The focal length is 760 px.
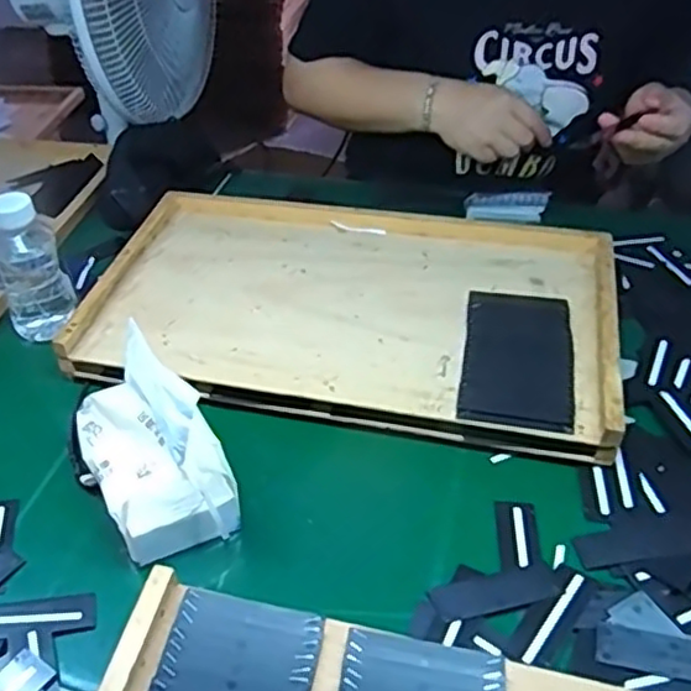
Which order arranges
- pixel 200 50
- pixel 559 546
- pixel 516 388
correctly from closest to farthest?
pixel 559 546 → pixel 516 388 → pixel 200 50

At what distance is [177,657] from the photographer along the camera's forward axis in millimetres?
434

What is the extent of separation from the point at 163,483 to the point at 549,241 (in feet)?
1.73

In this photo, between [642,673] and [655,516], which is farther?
[655,516]

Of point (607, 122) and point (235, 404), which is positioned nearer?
point (235, 404)

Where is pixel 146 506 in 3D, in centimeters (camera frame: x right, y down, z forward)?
(-14.5, 11.7, 52.8)

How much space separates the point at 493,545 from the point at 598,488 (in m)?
0.11

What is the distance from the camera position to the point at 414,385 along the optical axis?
0.68 m

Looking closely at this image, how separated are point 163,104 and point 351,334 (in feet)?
2.12

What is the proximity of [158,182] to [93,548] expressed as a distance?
1.728 feet

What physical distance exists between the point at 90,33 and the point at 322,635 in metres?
0.88

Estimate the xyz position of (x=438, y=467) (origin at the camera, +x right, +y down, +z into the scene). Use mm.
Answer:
(75, 103, 638)

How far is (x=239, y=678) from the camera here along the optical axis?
0.43 meters

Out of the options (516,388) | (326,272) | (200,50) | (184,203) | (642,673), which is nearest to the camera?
(642,673)

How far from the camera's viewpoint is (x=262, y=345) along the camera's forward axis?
2.349 feet

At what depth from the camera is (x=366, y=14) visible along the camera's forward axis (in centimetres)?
101.7

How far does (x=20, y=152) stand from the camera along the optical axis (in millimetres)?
1072

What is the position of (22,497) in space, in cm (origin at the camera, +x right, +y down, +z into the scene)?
(-27.3, 12.9, 60.2)

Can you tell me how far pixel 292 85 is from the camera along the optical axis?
1077 mm

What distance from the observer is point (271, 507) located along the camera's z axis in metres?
0.62

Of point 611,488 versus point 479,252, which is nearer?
point 611,488

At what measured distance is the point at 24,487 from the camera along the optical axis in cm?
61.0

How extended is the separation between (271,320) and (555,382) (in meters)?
0.27
